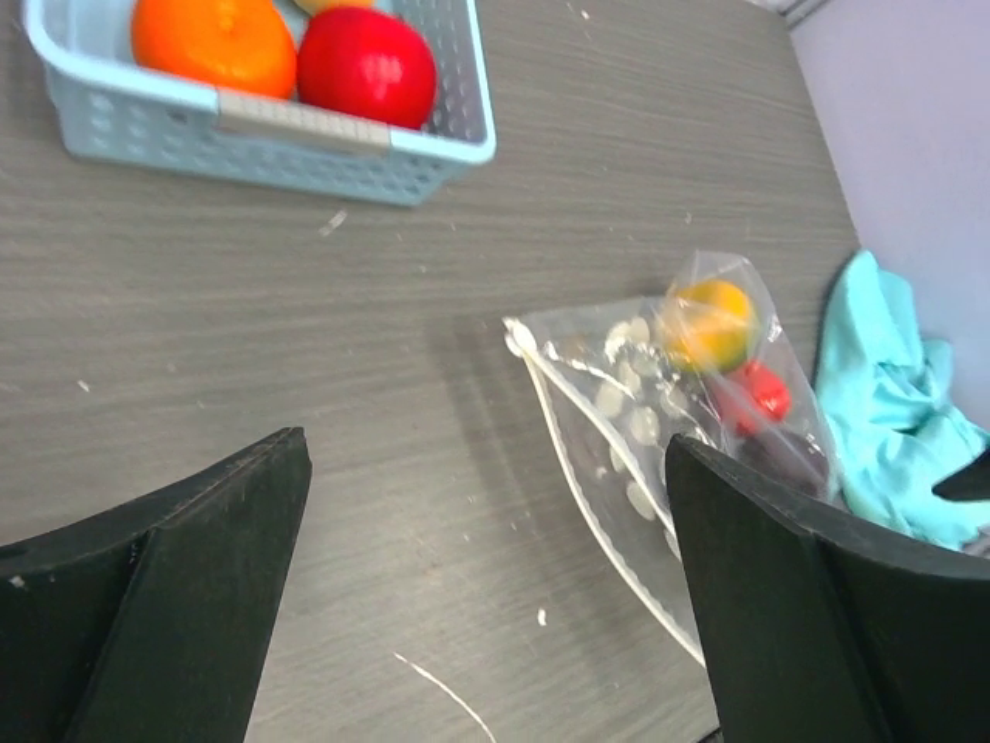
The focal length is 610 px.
Prompt: Quick one: fingertip distance to the bag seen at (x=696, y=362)? Give it in centimetres. Return JSON.
Response: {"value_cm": 32.7}

Prompt: How far must I push the gripper forward so the fingertips line up with the orange fruit seen at (x=235, y=45)? Give it in centimetres. Return JSON.
Response: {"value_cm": 22.9}

Prompt: Work out how far the gripper fingertips are from the yellow fruit seen at (x=706, y=324). Give it in centimetres. Return JSON.
Response: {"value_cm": 31.5}

Prompt: Distance, please: fingertips to the blue basket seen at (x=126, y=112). Give it in centimetres. Return JSON.
Response: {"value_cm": 23.4}

Prompt: In the left-right direction, how far is the orange fruit seen at (x=235, y=45) from the fingers? Give it in centimetres. Return JSON. Positive means right.
Response: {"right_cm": -12.6}

